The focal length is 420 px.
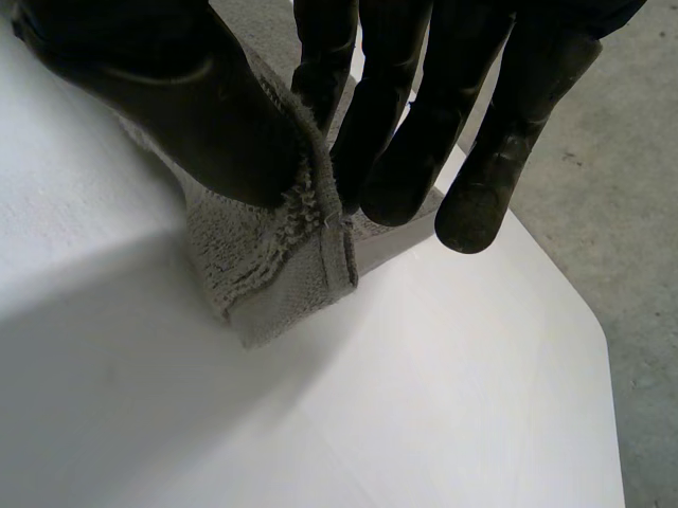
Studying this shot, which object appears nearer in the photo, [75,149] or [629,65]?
[75,149]

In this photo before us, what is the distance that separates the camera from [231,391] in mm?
171

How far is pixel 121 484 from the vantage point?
130 millimetres

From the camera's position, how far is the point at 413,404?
0.239 meters

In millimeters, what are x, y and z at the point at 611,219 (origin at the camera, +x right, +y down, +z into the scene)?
(383, -43, 572)

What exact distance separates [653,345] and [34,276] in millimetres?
734

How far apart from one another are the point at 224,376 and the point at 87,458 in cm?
5.5

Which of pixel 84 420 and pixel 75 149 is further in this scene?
pixel 75 149

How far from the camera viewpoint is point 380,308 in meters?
0.268

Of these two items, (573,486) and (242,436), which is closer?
(242,436)

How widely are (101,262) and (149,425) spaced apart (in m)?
0.065

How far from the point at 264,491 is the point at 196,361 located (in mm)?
56

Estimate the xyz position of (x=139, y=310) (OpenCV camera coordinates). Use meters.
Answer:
(-0.077, 0.024, 0.163)

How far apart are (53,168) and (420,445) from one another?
22.1cm

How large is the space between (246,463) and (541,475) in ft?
0.775

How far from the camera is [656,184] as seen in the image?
536 millimetres

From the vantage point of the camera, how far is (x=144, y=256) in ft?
0.582

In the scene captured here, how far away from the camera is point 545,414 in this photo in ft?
1.121

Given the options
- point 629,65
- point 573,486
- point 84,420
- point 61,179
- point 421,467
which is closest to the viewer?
point 84,420

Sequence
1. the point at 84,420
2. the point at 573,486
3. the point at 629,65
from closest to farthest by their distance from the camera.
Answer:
1. the point at 84,420
2. the point at 573,486
3. the point at 629,65

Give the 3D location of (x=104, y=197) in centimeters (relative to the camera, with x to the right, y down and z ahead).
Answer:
(-10.0, -2.3, 17.9)

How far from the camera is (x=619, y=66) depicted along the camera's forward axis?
1.693ft

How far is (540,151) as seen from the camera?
58.8 centimetres
